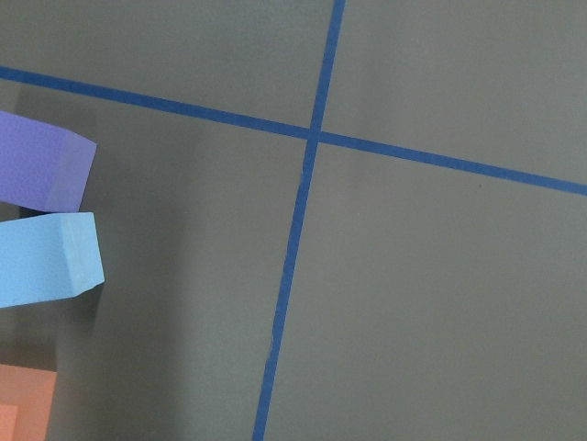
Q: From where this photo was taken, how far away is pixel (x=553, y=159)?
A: 40.5 cm
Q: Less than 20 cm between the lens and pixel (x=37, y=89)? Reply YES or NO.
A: NO
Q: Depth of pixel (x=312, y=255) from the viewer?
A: 38.1 cm
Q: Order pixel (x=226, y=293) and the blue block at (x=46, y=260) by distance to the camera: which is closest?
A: The blue block at (x=46, y=260)
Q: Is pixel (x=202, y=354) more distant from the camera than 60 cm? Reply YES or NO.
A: NO
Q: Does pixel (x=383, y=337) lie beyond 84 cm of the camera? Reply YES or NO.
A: NO
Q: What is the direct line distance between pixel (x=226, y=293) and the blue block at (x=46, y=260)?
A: 14.2 cm
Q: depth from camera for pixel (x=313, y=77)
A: 37.6 cm
